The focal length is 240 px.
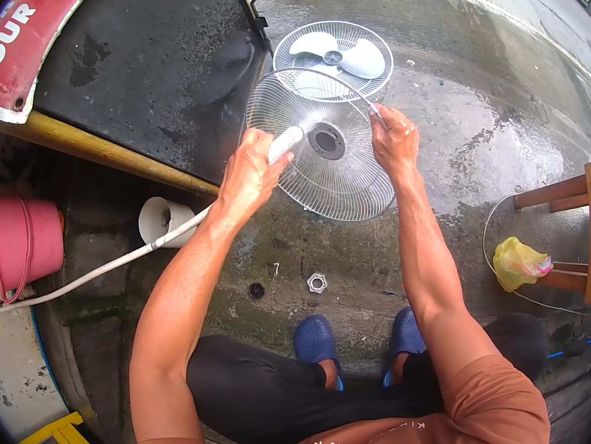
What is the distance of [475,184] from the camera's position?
2.016 ft

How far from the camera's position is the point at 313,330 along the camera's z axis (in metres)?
0.618

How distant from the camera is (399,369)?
1.646ft

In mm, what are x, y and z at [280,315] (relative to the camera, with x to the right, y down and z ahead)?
(-47, 281, 689)

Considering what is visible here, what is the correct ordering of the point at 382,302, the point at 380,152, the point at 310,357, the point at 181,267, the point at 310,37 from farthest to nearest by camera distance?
the point at 310,37 > the point at 382,302 > the point at 310,357 > the point at 380,152 > the point at 181,267

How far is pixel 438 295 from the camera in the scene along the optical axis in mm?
305

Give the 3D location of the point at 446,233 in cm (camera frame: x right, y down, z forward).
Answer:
(46.4, 3.6, 63.4)

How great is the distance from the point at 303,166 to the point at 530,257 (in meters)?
0.732

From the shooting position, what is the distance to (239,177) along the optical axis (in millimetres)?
316

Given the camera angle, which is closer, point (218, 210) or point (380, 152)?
point (218, 210)

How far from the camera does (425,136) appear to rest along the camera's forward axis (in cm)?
66.5

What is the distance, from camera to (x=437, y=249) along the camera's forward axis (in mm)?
320

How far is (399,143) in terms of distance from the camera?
0.336 metres

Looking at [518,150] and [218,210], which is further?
[518,150]

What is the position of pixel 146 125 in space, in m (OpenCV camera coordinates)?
(-0.257, -0.162, 0.327)

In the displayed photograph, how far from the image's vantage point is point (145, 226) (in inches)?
25.40

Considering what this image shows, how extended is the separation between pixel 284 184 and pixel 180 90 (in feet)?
1.354

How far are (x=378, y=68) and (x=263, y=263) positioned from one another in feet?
2.534

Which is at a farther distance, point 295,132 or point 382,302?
point 382,302

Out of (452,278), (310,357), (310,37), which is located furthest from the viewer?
(310,37)

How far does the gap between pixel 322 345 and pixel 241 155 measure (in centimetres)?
52.4

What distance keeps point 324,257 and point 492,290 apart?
0.596 metres

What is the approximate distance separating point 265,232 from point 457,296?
55.5 centimetres
